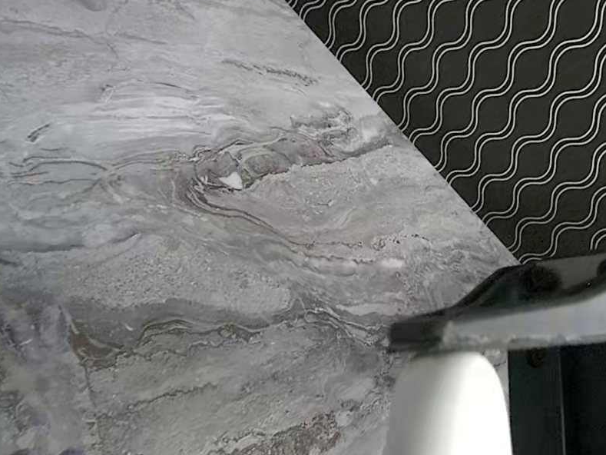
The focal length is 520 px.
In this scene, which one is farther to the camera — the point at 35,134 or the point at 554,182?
the point at 554,182

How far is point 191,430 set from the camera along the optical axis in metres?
0.382

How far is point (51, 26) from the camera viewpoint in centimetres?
55.1

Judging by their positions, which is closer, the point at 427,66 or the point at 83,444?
the point at 83,444

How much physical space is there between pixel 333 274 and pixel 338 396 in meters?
0.119

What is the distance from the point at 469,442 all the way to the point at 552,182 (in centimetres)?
67.6

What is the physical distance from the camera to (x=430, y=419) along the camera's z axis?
7.6 centimetres

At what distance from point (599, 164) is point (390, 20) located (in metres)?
0.354

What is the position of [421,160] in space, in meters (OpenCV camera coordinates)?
(0.167, -0.090, 0.711)

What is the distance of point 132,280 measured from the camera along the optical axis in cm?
43.3

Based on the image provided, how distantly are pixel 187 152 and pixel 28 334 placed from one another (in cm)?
20.6

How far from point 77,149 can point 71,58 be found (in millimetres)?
101

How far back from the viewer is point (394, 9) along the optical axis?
739 mm

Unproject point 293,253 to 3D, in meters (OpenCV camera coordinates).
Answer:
(-0.004, 0.022, 0.514)

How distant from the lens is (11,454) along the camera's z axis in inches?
13.44

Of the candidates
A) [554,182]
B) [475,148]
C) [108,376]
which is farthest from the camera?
[475,148]

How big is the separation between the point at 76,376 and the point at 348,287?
0.231m

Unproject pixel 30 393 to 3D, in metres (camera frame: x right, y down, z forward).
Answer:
(-0.152, 0.093, 0.364)

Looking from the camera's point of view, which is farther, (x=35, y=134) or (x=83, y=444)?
(x=35, y=134)

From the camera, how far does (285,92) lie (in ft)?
2.156

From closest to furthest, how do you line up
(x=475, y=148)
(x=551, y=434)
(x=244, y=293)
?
(x=551, y=434) → (x=244, y=293) → (x=475, y=148)

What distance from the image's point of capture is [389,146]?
2.280 feet

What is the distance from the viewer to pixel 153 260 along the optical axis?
0.450 metres
